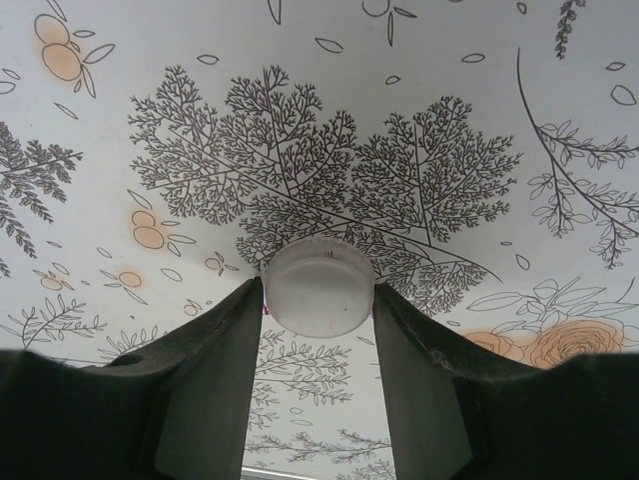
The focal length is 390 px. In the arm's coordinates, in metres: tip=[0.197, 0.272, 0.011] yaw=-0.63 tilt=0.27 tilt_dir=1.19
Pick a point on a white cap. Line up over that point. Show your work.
White cap: at (319, 284)
Going straight down, the gripper lands at: (316, 288)
Gap right in the picture ~ 0.002 m
Gap up in the picture ~ 0.011 m
Picture right, in the arm's axes = (cos(yaw), sin(yaw)) = (cos(-0.63), sin(-0.63)) = (0.808, -0.589)
Picture up, in the arm's axes = (-sin(yaw), cos(yaw)) = (0.589, 0.808)
Move = gap right * picture right + gap up * picture up = 0.002 * (0.808, -0.589) + 0.011 * (0.589, 0.808) = (0.008, 0.008) m
Target = tip + move = (0.197, 0.272) + (0.008, 0.008) = (0.205, 0.280) m
Distance to move = sqrt(0.008**2 + 0.008**2) = 0.011 m
Already lined up (within 0.02 m)? 0.011 < 0.02, so yes
